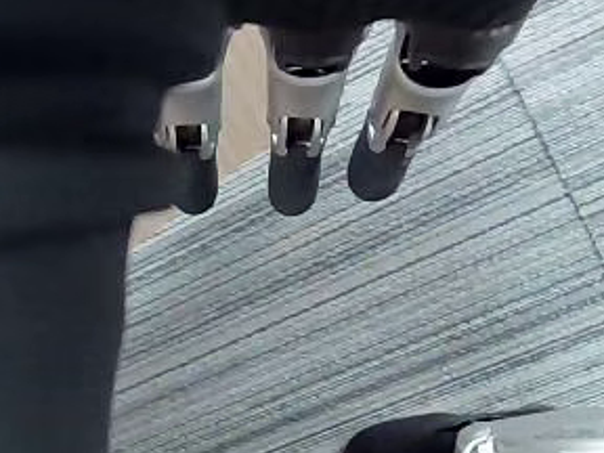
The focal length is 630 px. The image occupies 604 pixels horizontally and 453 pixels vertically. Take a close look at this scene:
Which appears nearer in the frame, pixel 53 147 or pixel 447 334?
pixel 53 147

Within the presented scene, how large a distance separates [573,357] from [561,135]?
20.2 centimetres

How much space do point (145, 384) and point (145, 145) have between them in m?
0.62

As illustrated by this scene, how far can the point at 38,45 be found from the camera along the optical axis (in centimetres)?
4.7

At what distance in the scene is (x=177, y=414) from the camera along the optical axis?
2.021 feet

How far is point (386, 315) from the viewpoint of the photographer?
2.011 ft

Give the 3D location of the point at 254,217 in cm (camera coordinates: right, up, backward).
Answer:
(-5.0, 0.9, -67.0)

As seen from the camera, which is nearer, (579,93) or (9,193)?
(9,193)

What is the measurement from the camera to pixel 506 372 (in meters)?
0.58

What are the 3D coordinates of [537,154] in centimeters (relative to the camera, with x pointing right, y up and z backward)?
(20.9, 6.0, -63.7)

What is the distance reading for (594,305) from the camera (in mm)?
586

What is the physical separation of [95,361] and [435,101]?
0.12 meters

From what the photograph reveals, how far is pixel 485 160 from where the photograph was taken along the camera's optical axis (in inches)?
25.37

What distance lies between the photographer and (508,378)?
0.58m

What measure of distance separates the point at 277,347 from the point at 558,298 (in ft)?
0.83

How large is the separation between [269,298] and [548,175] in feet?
0.90

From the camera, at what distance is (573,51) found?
0.66 meters

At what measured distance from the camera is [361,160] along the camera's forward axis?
196 millimetres

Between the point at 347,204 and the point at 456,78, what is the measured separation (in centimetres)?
51.3

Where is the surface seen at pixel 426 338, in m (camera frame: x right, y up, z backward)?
(0.113, -0.104, -0.599)

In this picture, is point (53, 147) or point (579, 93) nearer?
point (53, 147)
